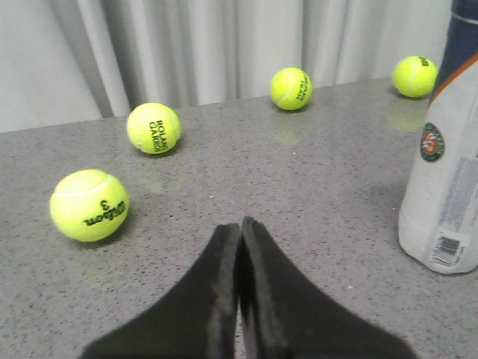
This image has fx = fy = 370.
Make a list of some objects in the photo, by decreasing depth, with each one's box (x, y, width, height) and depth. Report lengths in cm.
yellow tennis ball: [393, 56, 45, 42], 58.1 cm
yellow tennis ball: [270, 67, 42, 44], 54.7 cm
yellow tennis ball: [127, 102, 54, 52], 45.3 cm
yellow tennis ball: [49, 169, 80, 73], 32.1 cm
white cylindrical can: [399, 0, 79, 274], 28.6 cm

